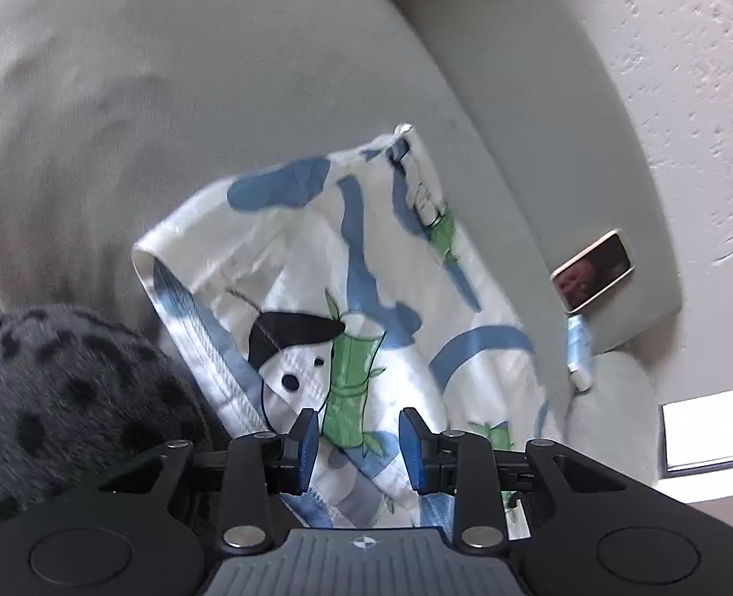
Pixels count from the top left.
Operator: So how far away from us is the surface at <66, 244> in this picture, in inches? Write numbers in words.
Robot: six inches
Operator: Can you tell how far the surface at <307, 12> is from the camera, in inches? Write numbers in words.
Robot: thirteen inches
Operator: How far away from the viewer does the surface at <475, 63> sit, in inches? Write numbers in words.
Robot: twenty-four inches
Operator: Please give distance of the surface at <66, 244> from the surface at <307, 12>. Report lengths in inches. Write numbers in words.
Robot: thirteen inches
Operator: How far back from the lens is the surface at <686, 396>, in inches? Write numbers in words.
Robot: thirty-four inches
